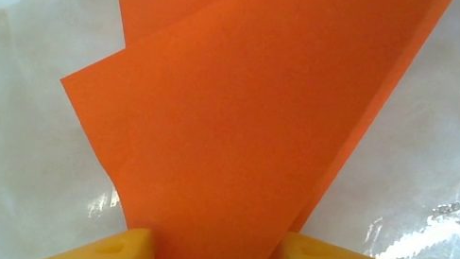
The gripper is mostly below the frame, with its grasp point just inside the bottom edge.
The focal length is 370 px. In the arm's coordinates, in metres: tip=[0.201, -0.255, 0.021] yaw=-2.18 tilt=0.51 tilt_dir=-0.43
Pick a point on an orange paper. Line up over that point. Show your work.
Orange paper: pixel (226, 119)
Where the gripper would land: (213, 248)
Error right in the image: about 0.004 m
Error up in the image: about 0.033 m
Image right, in the arm's axes = (cos(yaw), sin(yaw)) = (cos(-2.18), sin(-2.18)) = (-0.572, -0.820)
Image up, in the arm's axes = (-sin(yaw), cos(yaw)) = (0.820, -0.572)
Move = error right * image right + error up * image up = 0.004 * (-0.572, -0.820) + 0.033 * (0.820, -0.572) = (0.025, -0.022) m
Goal = tip + move = (0.201, -0.255) + (0.025, -0.022) = (0.226, -0.277) m
Length of the move = sqrt(0.025^2 + (-0.022)^2) = 0.033 m
Lined up before the move (within 0.02 m)? 0.033 >= 0.02, so no
